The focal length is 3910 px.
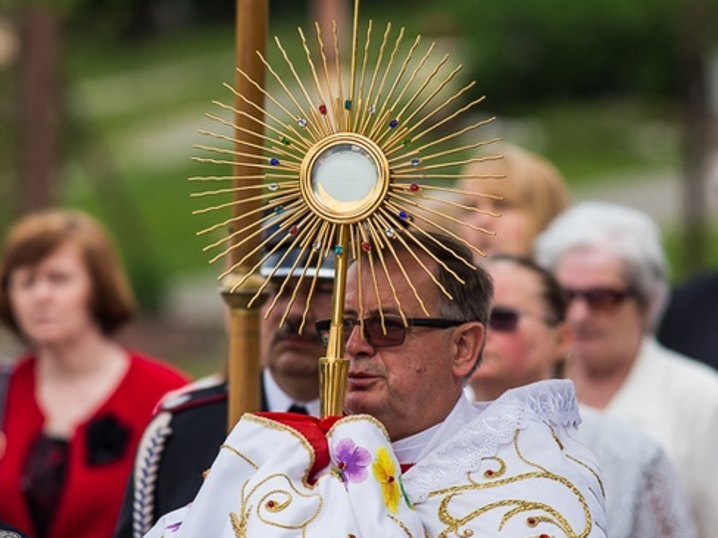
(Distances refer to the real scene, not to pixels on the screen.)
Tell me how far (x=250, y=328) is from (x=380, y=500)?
5.36ft

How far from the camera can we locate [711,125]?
35142 mm

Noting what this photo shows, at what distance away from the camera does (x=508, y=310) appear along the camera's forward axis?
9.73 metres

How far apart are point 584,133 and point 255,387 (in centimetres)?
3224

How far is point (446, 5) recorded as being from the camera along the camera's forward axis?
4630 cm

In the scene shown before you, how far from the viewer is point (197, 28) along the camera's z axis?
5964 cm

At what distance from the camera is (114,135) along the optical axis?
4660 cm

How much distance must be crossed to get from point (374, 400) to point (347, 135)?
526 mm

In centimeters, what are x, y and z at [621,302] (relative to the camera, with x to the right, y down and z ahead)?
(75, 9, 1109)

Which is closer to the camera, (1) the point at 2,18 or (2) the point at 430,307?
(2) the point at 430,307

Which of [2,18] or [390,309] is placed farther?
[2,18]

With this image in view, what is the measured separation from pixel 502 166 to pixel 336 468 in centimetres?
618

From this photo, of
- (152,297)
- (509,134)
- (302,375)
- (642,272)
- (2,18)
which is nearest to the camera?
(302,375)

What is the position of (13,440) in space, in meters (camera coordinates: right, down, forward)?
(-1.05, 0.52, 11.93)

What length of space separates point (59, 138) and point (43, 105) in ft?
5.41

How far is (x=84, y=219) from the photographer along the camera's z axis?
1298 cm

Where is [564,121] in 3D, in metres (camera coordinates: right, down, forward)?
(2.18, -1.57, 41.42)

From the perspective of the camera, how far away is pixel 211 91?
4935 centimetres

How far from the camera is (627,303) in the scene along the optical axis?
36.4 feet

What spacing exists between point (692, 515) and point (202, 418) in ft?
6.20

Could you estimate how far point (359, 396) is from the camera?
7374 mm

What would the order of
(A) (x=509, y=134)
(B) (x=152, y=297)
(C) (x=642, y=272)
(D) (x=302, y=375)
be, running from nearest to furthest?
(D) (x=302, y=375)
(C) (x=642, y=272)
(B) (x=152, y=297)
(A) (x=509, y=134)

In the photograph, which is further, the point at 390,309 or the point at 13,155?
the point at 13,155
